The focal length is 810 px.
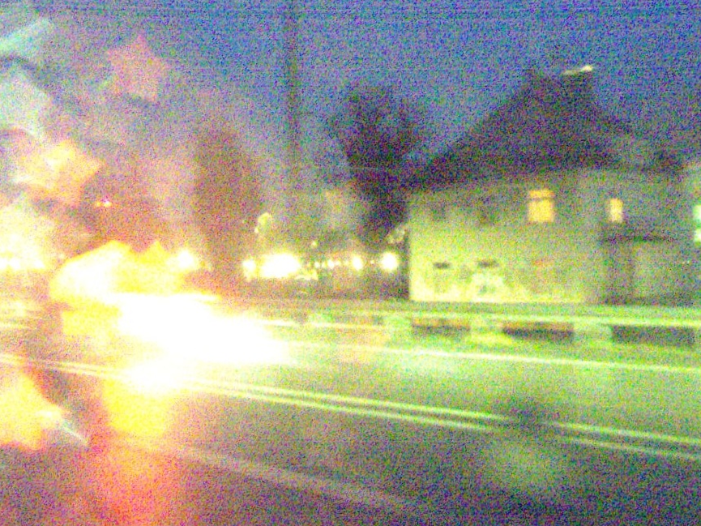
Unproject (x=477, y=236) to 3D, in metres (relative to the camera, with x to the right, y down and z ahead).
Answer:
(7.17, -1.45, 44.86)

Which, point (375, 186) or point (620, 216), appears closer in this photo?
point (620, 216)

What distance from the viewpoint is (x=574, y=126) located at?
1757 inches

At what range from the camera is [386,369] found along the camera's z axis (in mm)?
11832

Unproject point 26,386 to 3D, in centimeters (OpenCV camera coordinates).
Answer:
(-433, 160, 1111)

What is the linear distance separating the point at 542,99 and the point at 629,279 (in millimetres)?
12053

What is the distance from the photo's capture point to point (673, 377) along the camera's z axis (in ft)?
33.8

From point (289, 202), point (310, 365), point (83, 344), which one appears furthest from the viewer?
point (289, 202)

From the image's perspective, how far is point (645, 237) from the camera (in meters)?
40.2

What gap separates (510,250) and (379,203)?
2590 cm

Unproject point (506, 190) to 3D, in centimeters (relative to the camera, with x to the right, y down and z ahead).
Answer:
(846, -381, 4336)

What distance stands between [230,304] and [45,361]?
10.6ft

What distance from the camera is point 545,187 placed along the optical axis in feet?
136

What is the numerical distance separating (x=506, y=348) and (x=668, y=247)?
31.1 meters

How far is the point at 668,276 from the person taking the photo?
1623 inches

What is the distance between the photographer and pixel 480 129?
48287 millimetres

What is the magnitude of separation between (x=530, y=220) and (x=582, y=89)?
494 inches

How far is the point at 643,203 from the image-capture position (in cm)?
4418

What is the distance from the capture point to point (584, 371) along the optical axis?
1083 cm

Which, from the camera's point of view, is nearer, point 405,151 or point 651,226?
point 651,226

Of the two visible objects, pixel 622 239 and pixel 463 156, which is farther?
pixel 463 156

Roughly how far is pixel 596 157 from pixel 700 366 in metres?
31.9

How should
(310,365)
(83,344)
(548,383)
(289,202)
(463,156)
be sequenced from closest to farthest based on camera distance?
(548,383), (310,365), (83,344), (289,202), (463,156)
